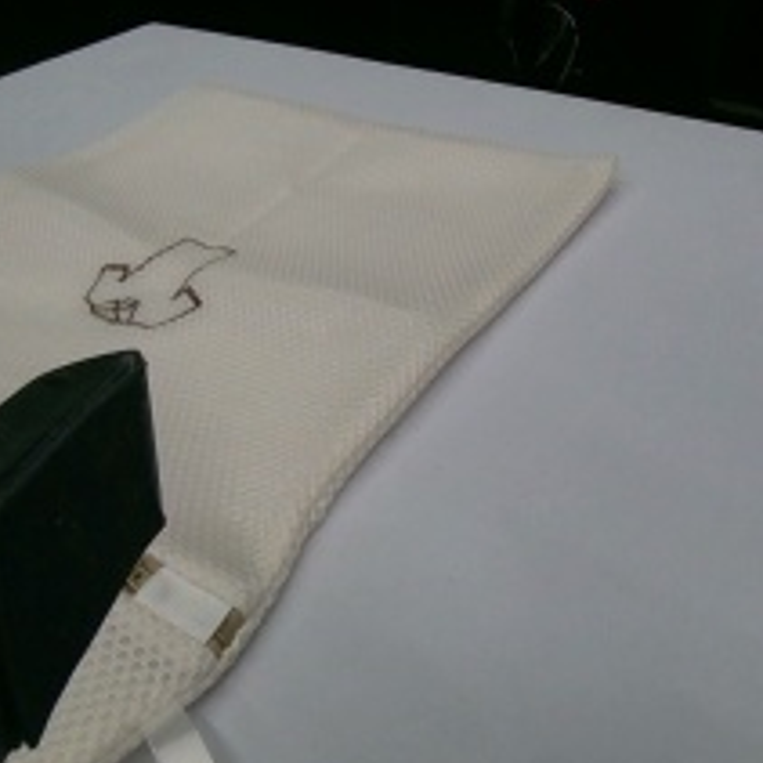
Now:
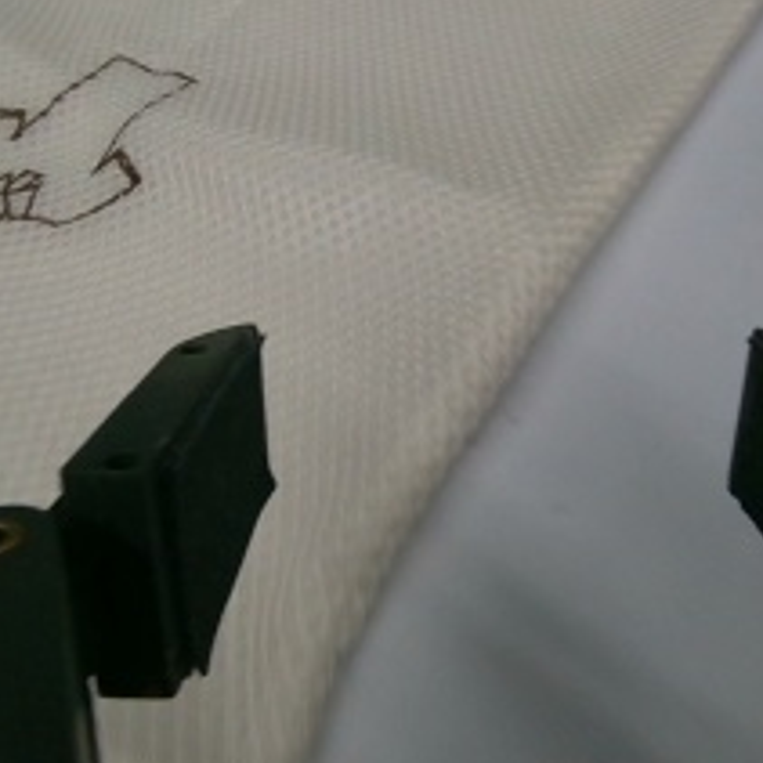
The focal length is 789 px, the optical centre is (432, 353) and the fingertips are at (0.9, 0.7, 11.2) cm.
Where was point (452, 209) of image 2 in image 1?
[388, 318]
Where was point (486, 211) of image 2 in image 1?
[407, 320]
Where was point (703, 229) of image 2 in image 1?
[536, 334]
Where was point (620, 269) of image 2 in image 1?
[484, 355]
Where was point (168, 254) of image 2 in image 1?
[217, 344]
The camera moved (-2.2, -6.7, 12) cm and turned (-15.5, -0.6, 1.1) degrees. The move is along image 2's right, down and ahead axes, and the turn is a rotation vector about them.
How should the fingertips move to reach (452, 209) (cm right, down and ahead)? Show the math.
Match in image 1: (388, 318)
Lens distortion: small
Corrected for the turn = (388, 318) rotated by (15.5, 0.6, -1.1) degrees = (391, 97)
Shift in y = 97 - 209 = -112 px
Pixels from centre = 97 - 353 = -256 px
Depth = (focal length · move down - pixels from centre · move ahead) / shift = (789 · (-6.7) - (-256) · 12) / (-112) = (-5286.3 - (-3072)) / (-112) = -2214.3 / (-112) = 19.8 cm
Right of the camera = (x - centre x) · depth / focal length = (452 - 432) · 19.8 / 789 = 0.5 cm
Down from the camera = (y - centre y) · depth / focal length = (209 - 353) · 19.8 / 789 = -3.6 cm
From the fingertips = (right, down, depth) - fingertips = (0.5, -3.6, 19.8) - (0.9, 0.7, 11.2) = (-0.4, -4.3, 8.6) cm
If I closed now, would that point be between the fingertips? no
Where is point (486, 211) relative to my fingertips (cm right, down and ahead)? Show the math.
Match in image 1: (407, 320)
Lens distortion: small
Corrected for the turn = (407, 320) rotated by (15.5, 0.6, -1.1) degrees = (411, 99)
Shift in y = 99 - 211 = -112 px
Pixels from centre = 99 - 353 = -254 px
Depth = (focal length · move down - pixels from centre · move ahead) / shift = (789 · (-6.7) - (-254) · 12) / (-112) = (-5286.3 - (-3048)) / (-112) = -2238.3 / (-112) = 20.0 cm
Right of the camera = (x - centre x) · depth / focal length = (486 - 432) · 20.0 / 789 = 1.4 cm
Down from the camera = (y - centre y) · depth / focal length = (211 - 353) · 20.0 / 789 = -3.6 cm
From the fingertips = (right, down, depth) - fingertips = (1.4, -3.6, 20.0) - (0.9, 0.7, 11.2) = (0.5, -4.3, 8.8) cm
If I closed now, would that point be between the fingertips? no
